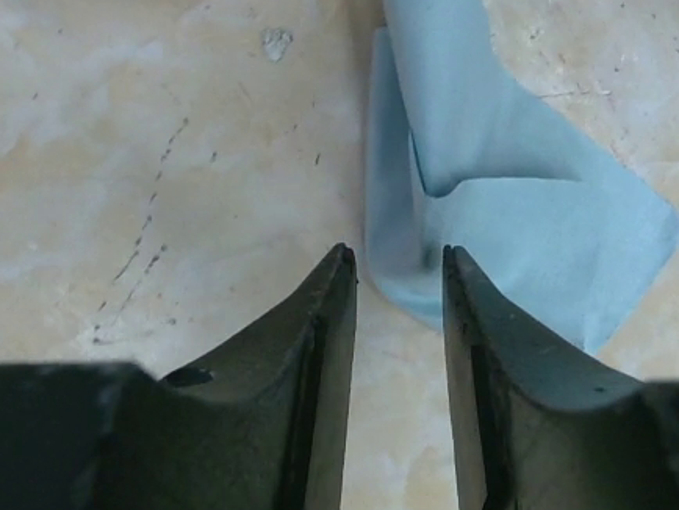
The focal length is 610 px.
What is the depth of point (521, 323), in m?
0.097
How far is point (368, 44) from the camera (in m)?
0.173
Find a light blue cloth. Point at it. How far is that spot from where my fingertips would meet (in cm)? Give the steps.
Where the fingertips would meet: pixel (399, 262), depth ≈ 14.9 cm
Light blue cloth: pixel (476, 168), depth ≈ 16.9 cm
Ahead = object depth − fingertip depth = 16.9 − 14.9 = 2.0 cm
Right of the fingertips ≈ 2.1 cm
Down from the fingertips ≈ -2.3 cm
Distance = √(ahead² + right² + down²) = √(2.0² + 2.1² + (-2.3)²) = 3.7 cm
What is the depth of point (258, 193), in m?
0.173
